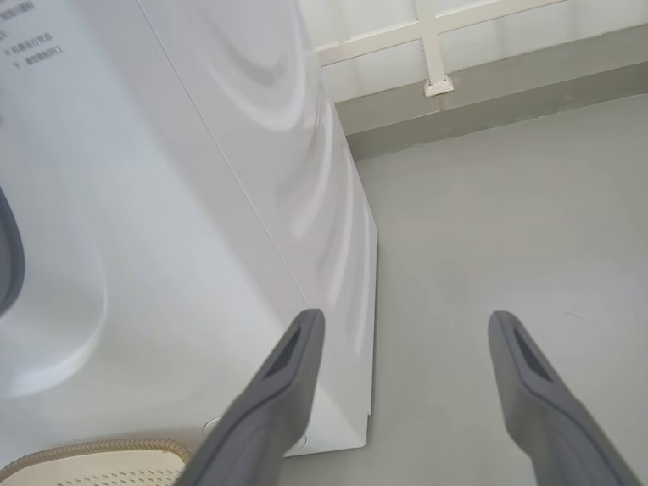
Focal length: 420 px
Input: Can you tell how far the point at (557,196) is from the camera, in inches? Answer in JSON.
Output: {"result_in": 28.2}
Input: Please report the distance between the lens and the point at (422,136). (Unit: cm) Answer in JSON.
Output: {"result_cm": 104.3}
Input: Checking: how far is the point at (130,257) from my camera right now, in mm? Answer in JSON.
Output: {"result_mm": 307}
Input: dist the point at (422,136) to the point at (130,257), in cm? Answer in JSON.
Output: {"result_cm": 87.1}
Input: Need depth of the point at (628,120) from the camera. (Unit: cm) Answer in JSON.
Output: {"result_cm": 82.7}
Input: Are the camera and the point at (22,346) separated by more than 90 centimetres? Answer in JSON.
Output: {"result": false}
